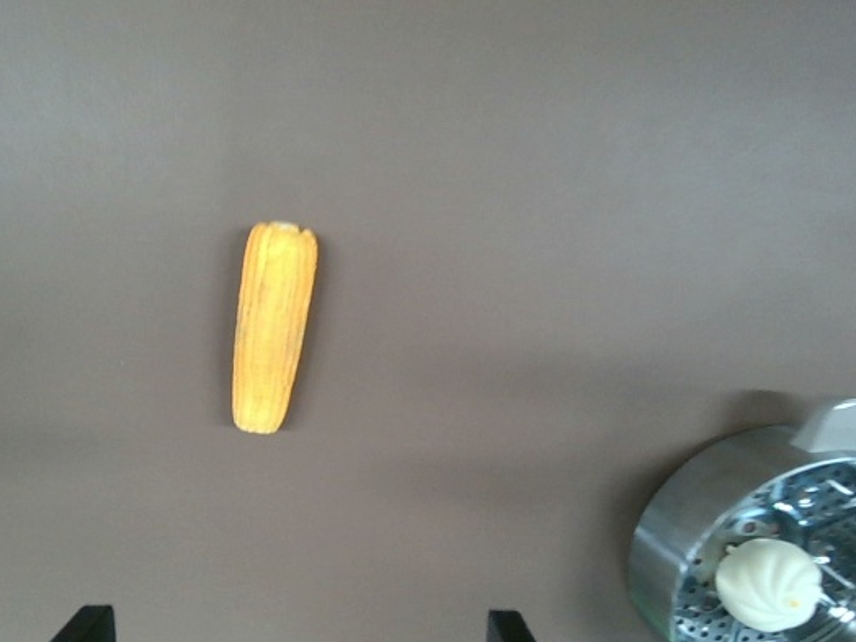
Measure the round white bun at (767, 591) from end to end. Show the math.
True size ≈ 8.1 cm
Edges: (767, 538), (767, 633)
Size in the image = 633 - 538 = 95 px
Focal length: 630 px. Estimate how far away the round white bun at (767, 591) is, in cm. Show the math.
Distance = focal length × true size / size in the image = 630 × 8.1 / 95 = 53.7 cm
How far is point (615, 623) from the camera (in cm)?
57.1
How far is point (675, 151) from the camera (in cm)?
46.5
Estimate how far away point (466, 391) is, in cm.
50.8
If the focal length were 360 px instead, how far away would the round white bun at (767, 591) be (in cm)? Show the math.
Distance = focal length × true size / size in the image = 360 × 8.1 / 95 = 30.7 cm
